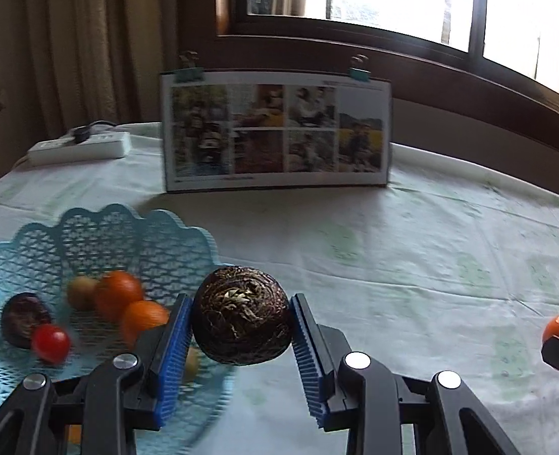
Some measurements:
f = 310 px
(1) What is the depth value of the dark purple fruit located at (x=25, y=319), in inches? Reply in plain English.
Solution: 6.1 inches, roughly.
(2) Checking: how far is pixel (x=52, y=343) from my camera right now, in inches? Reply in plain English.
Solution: Looks like 5.9 inches.
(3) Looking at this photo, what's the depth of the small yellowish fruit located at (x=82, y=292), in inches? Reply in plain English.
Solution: I'd say 7.5 inches.
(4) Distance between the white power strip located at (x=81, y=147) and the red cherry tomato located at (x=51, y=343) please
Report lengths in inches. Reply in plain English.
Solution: Roughly 14.4 inches in a straight line.
